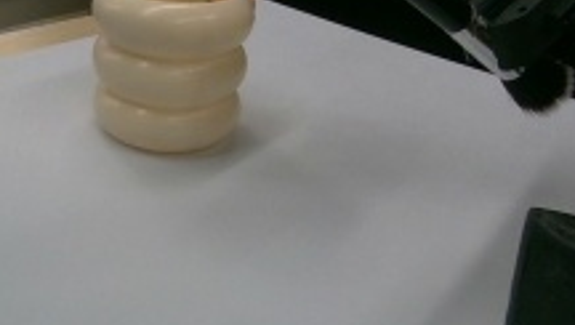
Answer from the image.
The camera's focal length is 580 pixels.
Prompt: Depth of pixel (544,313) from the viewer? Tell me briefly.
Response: Depth: 8.9 cm.

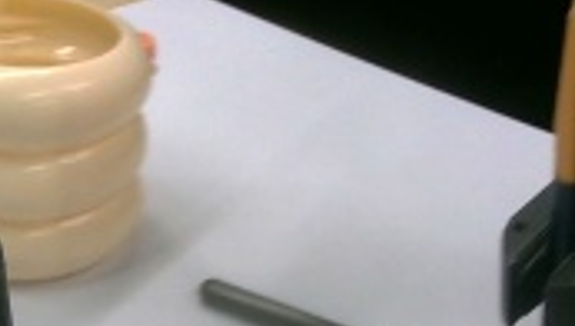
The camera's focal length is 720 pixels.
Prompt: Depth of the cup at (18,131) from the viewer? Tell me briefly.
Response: Depth: 26.6 cm.

